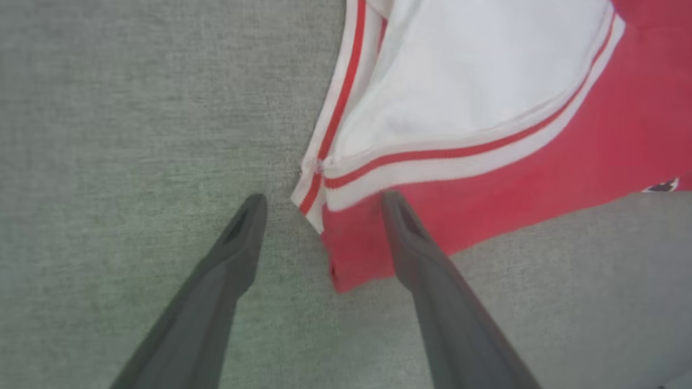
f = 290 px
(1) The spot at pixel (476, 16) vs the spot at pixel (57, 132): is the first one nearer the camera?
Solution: nope
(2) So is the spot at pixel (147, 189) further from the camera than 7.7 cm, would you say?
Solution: yep
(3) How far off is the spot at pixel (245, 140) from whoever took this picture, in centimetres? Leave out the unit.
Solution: 10.8
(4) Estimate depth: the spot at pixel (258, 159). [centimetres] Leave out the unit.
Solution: 10.9
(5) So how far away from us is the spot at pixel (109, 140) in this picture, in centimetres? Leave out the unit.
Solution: 9.8
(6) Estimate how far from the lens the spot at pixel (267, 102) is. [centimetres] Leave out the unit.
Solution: 10.9
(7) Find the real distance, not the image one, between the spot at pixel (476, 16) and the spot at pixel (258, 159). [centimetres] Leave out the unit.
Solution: 10.7
